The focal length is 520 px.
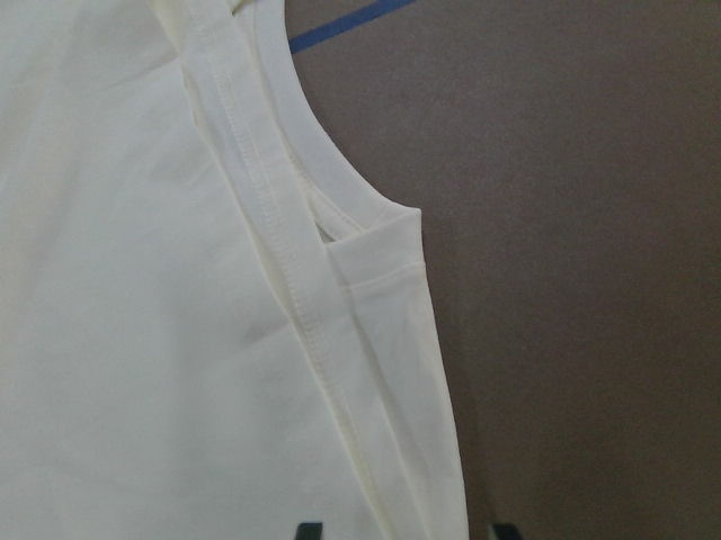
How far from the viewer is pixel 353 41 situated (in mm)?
255

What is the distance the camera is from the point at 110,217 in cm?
24.1

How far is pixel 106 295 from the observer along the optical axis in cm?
22.8

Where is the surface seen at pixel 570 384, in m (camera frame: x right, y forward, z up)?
(0.071, 0.178, -0.040)

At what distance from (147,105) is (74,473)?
0.565ft

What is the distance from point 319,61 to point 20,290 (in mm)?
176

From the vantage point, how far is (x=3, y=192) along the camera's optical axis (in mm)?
258

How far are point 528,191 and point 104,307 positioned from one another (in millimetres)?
185

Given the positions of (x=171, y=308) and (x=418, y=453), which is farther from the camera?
(x=171, y=308)

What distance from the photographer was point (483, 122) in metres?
0.223

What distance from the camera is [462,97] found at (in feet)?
0.753

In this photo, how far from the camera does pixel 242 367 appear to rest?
203 millimetres

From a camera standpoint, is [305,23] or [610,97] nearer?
[610,97]

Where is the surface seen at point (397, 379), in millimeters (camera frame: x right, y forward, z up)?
(13, 189, -41)

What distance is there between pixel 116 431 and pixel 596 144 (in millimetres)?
222

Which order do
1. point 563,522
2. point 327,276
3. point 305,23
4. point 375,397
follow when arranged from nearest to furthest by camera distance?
point 563,522
point 375,397
point 327,276
point 305,23

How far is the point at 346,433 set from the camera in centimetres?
18.5

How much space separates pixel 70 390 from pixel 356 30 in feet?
0.689

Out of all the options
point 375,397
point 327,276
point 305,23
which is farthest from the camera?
point 305,23

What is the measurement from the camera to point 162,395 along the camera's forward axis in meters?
0.206

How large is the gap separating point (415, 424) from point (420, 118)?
130mm

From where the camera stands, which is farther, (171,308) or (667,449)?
(171,308)

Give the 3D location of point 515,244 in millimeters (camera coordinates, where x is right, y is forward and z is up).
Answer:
(59, 200, 9)
